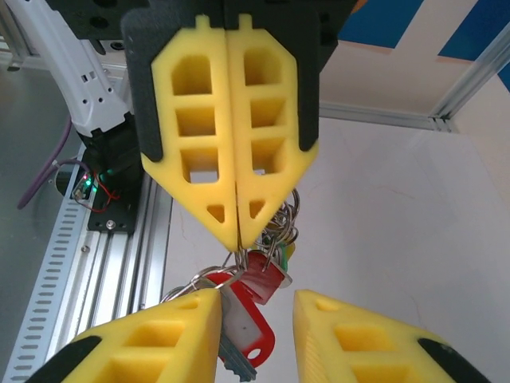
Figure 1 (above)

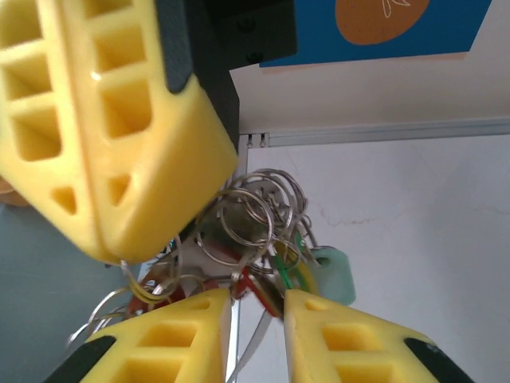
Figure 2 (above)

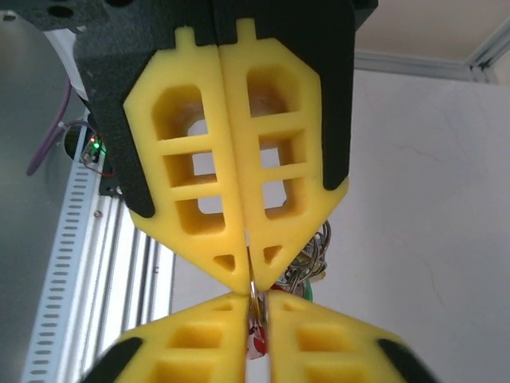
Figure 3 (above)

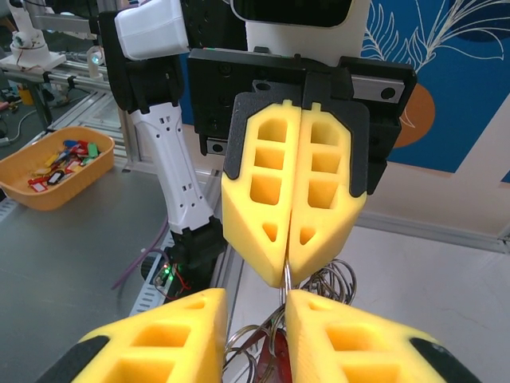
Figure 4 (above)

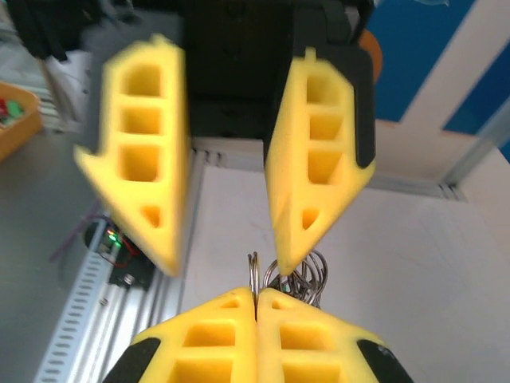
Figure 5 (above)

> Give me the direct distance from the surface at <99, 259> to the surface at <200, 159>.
12.6 inches
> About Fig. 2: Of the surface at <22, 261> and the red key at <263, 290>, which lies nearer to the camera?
the red key at <263, 290>
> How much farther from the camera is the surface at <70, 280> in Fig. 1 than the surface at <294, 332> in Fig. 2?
14.5 inches
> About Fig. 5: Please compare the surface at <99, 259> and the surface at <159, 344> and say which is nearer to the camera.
the surface at <159, 344>
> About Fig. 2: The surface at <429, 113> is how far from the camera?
28.6 inches
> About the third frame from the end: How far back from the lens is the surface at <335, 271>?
19.3 inches
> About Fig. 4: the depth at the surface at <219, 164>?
32.5 inches
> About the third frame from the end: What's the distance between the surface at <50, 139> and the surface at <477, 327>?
29.0 inches
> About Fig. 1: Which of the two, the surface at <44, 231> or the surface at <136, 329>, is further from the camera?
the surface at <44, 231>
